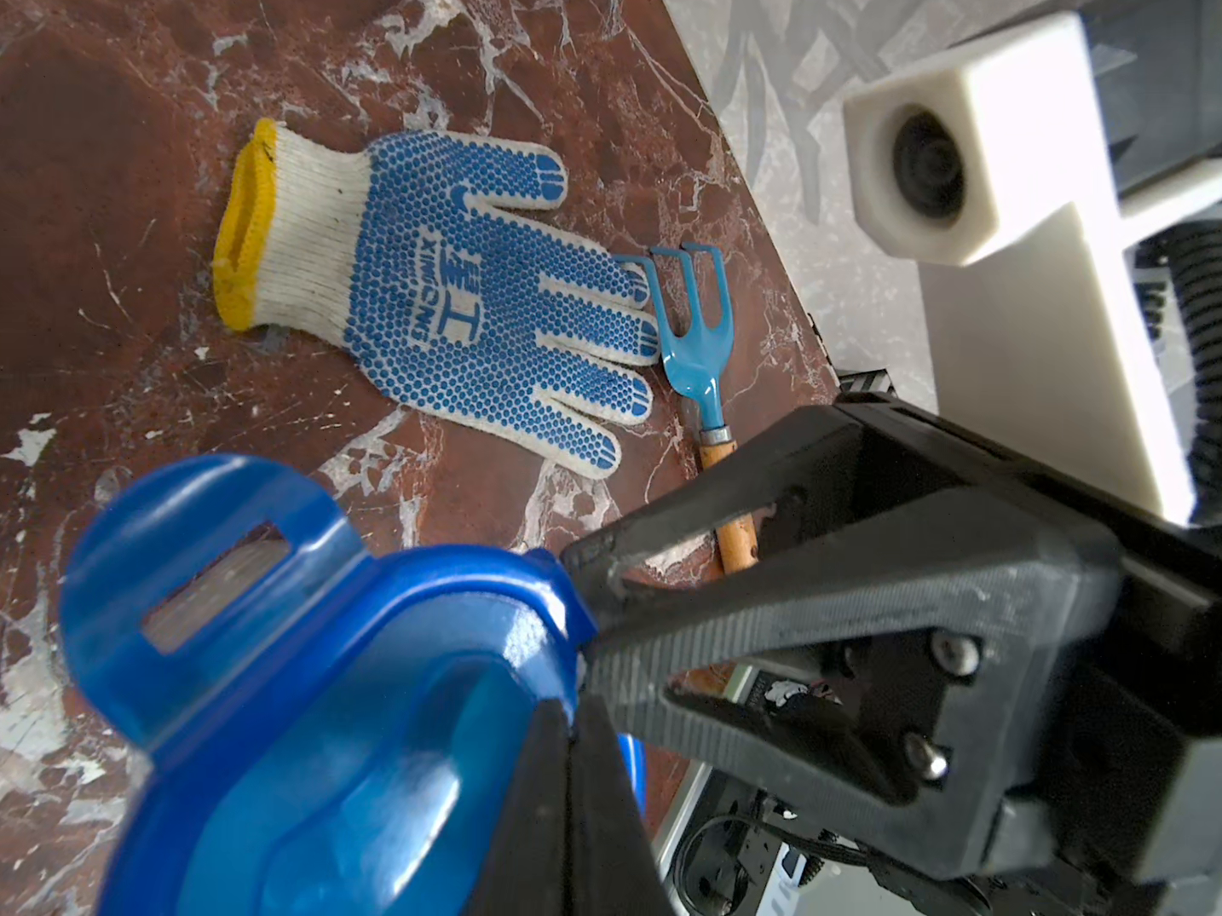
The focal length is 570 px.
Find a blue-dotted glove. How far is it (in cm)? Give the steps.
Pixel: (484, 313)
Edge pixels: (233, 180), (658, 348)
Size in the image = sqrt((658 - 233)^2 + (348 - 180)^2) = 457 px
Real size: about 21.7 cm
Depth = focal length * real size / size in the image = 570 * 21.7 / 457 = 27.1 cm
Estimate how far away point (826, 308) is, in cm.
52.8
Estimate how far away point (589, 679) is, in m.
0.104
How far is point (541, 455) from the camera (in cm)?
28.6
